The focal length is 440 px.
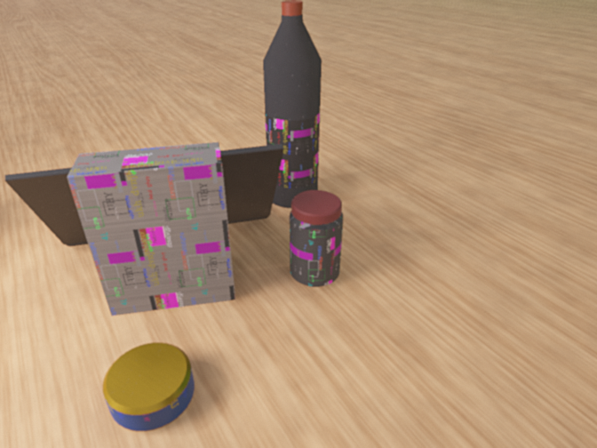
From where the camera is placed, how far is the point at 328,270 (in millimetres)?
569

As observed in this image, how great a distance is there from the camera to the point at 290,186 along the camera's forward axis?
28.71 inches

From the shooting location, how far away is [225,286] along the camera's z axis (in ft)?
1.802

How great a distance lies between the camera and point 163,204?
18.54 inches

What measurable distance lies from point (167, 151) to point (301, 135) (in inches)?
10.11

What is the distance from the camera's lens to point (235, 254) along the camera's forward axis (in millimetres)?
645

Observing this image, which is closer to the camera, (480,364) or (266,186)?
(480,364)

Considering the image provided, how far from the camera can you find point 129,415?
0.397 m

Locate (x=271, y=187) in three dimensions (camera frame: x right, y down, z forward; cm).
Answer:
(-3.9, -5.3, 63.1)

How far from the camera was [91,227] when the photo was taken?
1.535ft

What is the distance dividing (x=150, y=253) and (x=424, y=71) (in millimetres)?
1249

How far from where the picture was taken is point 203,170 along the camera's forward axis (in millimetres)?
459

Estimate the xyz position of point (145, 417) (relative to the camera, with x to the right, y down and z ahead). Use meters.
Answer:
(-0.140, 0.176, 0.399)

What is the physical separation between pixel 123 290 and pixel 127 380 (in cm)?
13.1

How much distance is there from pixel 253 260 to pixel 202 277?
114 millimetres

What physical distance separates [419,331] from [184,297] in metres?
0.286

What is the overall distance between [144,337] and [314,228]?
237mm

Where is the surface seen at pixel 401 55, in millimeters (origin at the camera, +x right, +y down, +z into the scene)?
(378, -622, 1658)

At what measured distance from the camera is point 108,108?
46.86 inches
